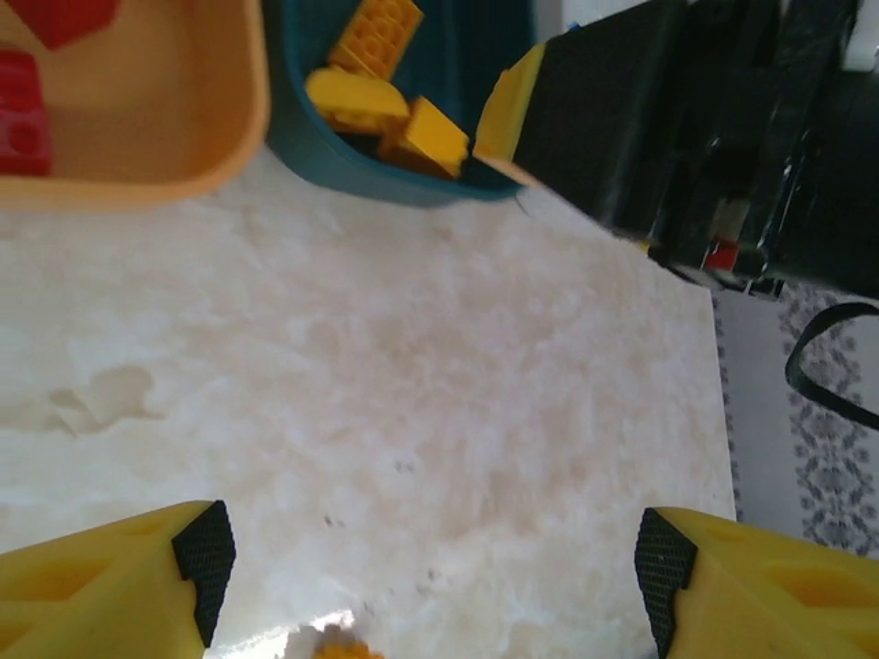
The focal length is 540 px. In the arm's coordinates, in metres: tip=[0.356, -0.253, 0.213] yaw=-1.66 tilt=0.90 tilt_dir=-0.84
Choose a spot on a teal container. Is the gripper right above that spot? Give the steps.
Teal container: pixel (469, 40)
Going straight down, the gripper lands at: (151, 460)
Offset right in the picture ≈ 0.171 m
Offset up in the picture ≈ 0.276 m
Picture right, in the arm's axes = (cos(yaw), sin(yaw)) = (cos(-1.66), sin(-1.66)) = (-0.089, -0.996)
Picture up, in the arm's axes = (-sin(yaw), cos(yaw)) = (0.996, -0.089)
Move = offset right × picture right + offset up × picture up = 0.171 × (-0.089, -0.996) + 0.276 × (0.996, -0.089) = (0.260, -0.195) m
Goal = tip + move = (0.356, -0.253) + (0.260, -0.195) = (0.616, -0.448) m
Distance to move = √(0.260² + (-0.195)²) = 0.325 m
Lined up (within 0.02 m)? 0.325 ≥ 0.02, so no
